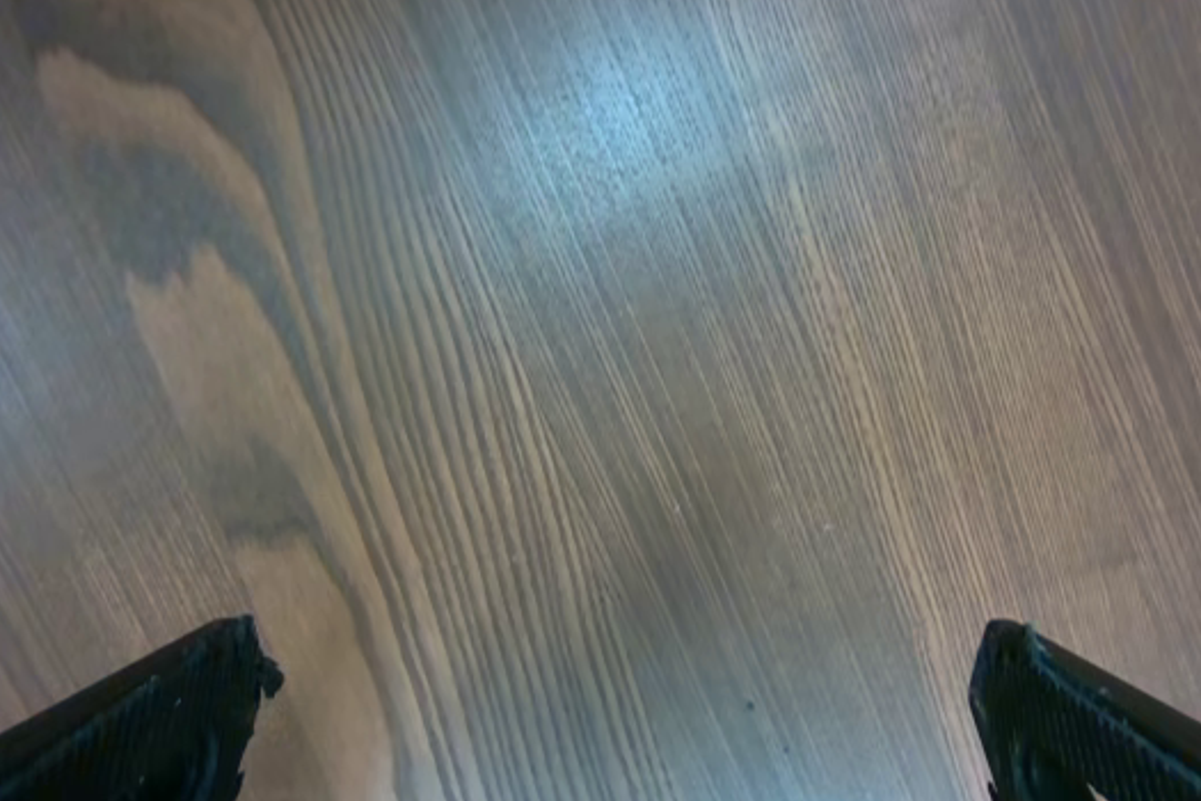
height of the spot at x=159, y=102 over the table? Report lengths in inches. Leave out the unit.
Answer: 0.0
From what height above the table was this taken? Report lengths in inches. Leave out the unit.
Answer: 12.5
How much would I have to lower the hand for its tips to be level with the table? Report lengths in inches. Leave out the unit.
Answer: 8.9
